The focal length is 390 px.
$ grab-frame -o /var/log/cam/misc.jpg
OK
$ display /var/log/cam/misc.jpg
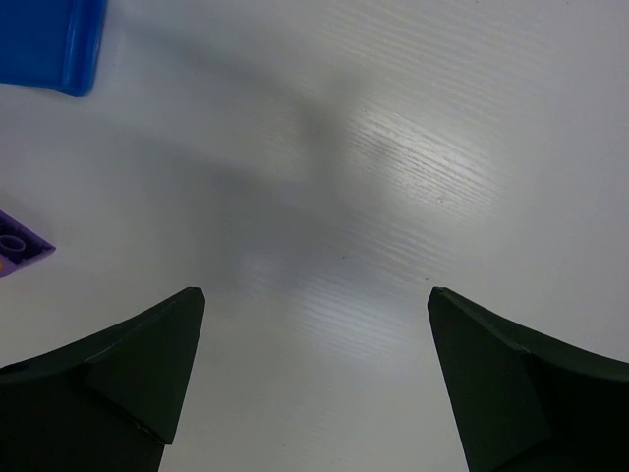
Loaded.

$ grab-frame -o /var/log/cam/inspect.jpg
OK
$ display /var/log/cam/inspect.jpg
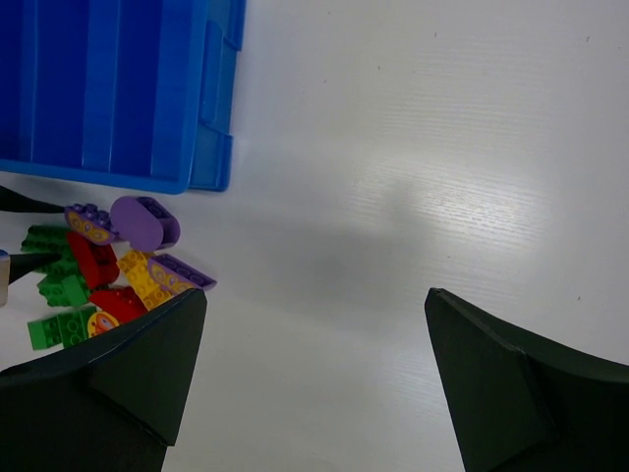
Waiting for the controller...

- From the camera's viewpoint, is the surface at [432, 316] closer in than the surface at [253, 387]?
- yes
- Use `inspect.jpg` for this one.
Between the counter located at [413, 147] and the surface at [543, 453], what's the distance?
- 11.8 inches
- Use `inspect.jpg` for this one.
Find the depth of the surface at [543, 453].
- 2.9 inches
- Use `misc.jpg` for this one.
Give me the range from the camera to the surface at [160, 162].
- 8.5 inches
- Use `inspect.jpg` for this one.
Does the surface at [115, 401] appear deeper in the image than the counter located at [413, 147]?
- no
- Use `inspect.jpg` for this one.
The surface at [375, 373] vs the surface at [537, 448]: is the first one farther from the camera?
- yes
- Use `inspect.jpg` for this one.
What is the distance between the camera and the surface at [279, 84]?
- 14.2 inches
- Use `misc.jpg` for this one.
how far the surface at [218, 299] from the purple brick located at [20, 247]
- 4.5 inches
